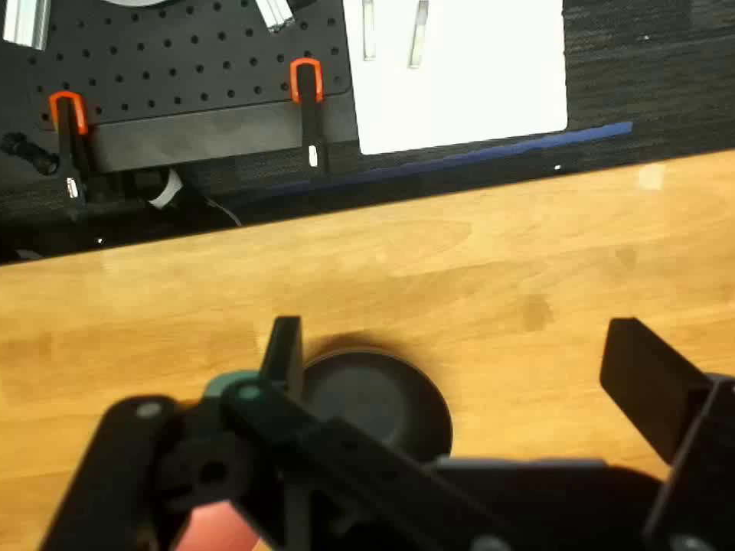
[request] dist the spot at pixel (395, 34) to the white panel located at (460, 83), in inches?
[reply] It's about 3.0 inches.
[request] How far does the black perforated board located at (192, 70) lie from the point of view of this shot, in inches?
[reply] 20.5 inches.
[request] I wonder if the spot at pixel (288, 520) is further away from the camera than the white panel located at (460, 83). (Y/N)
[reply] N
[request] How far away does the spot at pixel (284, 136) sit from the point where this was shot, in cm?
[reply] 54.0 centimeters from the camera.
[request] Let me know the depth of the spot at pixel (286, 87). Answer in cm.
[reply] Depth: 52.9 centimeters.
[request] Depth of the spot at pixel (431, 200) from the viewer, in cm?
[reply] The camera is 54.2 centimeters from the spot at pixel (431, 200).
